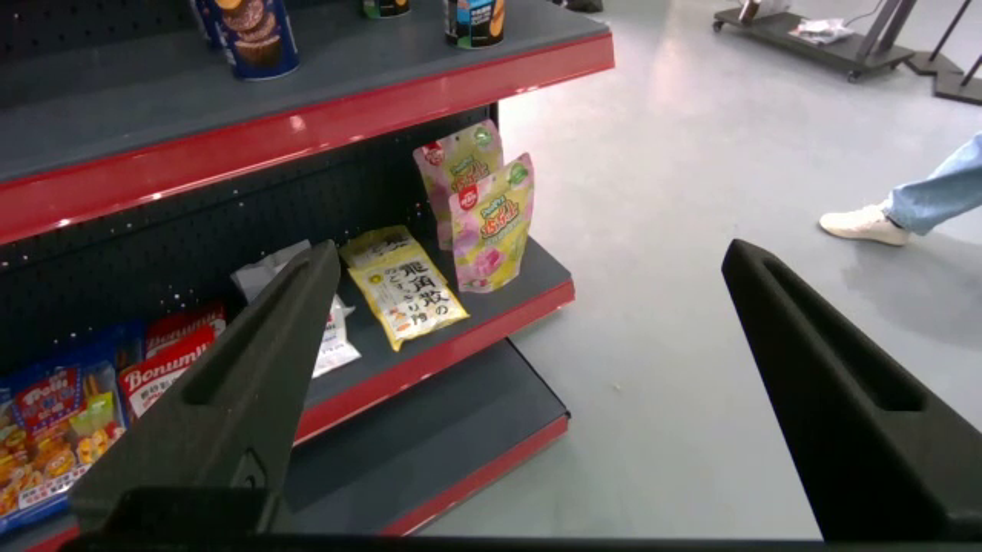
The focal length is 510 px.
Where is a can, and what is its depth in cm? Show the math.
Location: (476, 32)
Edge pixels: (445, 24), (504, 24)
Span in pixels = 504 - 445 = 59 px
Actual span ~ 5.8 cm
Distance = focal length * actual span / span in pixels = 510 * 5.8 / 59 = 50.1 cm
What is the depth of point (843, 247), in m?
1.626
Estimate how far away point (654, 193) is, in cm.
187.1
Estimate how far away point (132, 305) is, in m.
0.789
